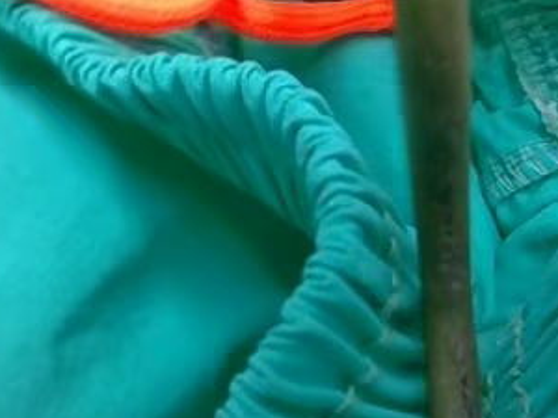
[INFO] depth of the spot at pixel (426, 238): 8.2 cm.
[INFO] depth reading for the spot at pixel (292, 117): 8.6 cm.
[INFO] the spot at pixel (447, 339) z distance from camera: 7.8 cm.
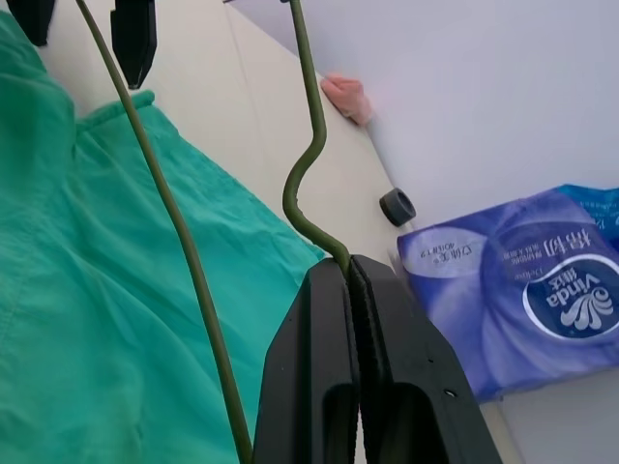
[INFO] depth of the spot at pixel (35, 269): 18.5 cm.
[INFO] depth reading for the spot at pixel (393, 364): 6.2 cm.
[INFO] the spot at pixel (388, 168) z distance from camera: 81.2 cm.
